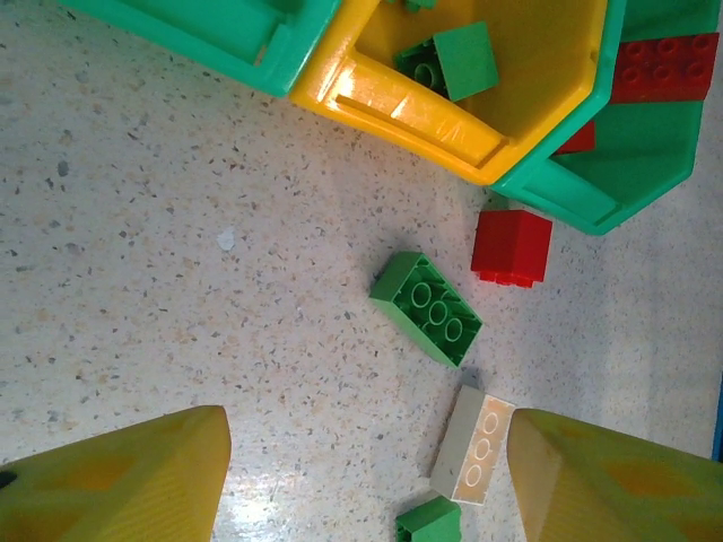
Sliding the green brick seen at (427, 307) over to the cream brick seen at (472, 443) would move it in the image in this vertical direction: down.
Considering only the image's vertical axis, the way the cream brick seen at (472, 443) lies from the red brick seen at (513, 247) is down.
